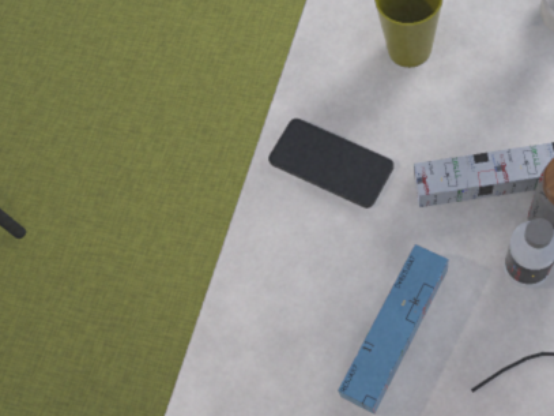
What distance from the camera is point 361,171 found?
1023 millimetres

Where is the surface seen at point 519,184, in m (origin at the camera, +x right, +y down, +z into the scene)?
(0.291, -0.029, 0.965)

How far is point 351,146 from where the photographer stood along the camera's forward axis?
3.407 ft

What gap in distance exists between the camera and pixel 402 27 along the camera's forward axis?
984 mm

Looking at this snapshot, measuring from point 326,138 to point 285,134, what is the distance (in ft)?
0.175

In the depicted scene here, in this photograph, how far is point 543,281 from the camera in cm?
93.5

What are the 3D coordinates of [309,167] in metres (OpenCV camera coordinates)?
(0.041, -0.051, 1.036)

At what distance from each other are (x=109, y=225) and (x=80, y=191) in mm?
110

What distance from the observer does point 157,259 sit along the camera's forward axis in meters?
1.759

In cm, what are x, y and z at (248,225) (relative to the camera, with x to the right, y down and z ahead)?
(-3.5, 2.2, 102.7)

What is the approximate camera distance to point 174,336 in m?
1.685

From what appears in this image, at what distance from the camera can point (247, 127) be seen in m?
1.852

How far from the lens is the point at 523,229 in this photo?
0.868 m

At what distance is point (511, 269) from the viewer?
0.914 meters
